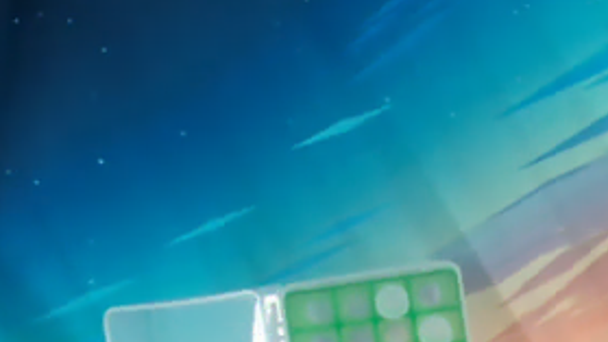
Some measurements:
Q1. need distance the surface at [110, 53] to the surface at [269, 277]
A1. 17cm.

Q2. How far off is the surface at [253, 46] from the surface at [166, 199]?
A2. 11cm.

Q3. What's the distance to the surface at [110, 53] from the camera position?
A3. 61cm.

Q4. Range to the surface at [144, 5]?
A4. 61cm.

